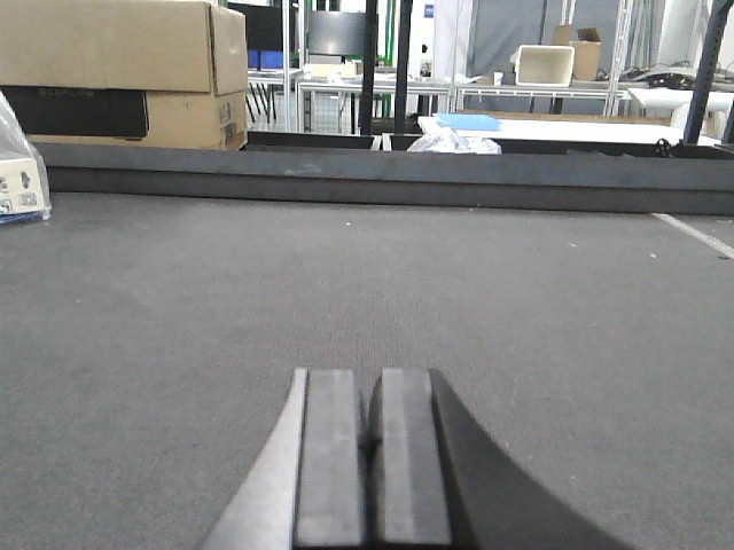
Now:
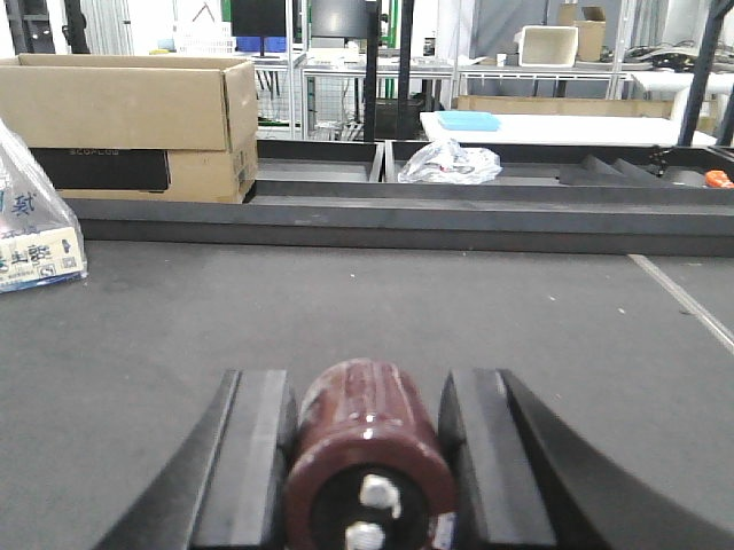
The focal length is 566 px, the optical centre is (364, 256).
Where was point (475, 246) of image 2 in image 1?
[483, 203]
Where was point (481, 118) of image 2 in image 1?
[480, 120]
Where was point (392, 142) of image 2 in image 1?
[390, 135]
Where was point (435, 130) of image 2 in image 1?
[433, 129]
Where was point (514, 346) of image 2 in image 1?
[535, 283]
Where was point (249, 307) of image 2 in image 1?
[230, 247]
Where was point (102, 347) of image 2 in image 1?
[54, 275]
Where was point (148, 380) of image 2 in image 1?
[104, 304]
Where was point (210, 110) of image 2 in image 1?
[194, 46]
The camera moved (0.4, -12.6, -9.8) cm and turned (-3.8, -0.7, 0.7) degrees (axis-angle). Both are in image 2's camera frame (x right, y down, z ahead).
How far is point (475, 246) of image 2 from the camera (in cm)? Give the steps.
Same point in image 1: (483, 203)
Lens distortion: small
Without the rotation = (483, 203) rotated by (3.8, 0.7, -0.7) degrees = (490, 163)
Shift in y = 163 - 246 = -83 px
Pixels from centre = 163 - 256 = -93 px
Depth = (focal length · move down - pixels from centre · move ahead) / shift = (566 · (-12.6) - (-93) · (-9.8)) / (-83) = (-7131.6 - 911.4) / (-83) = -8043 / (-83) = 96.9 cm
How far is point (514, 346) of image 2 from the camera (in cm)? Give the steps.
Same point in image 1: (535, 283)
Lens distortion: small
Without the rotation = (535, 283) rotated by (3.8, 0.7, -0.7) degrees = (543, 243)
Shift in y = 243 - 346 = -103 px
Pixels from centre = 243 - 256 = -13 px
Depth = (focal length · move down - pixels from centre · move ahead) / shift = (566 · (-12.6) - (-13) · (-9.8)) / (-103) = (-7131.6 - 127.4) / (-103) = -7259 / (-103) = 70.5 cm
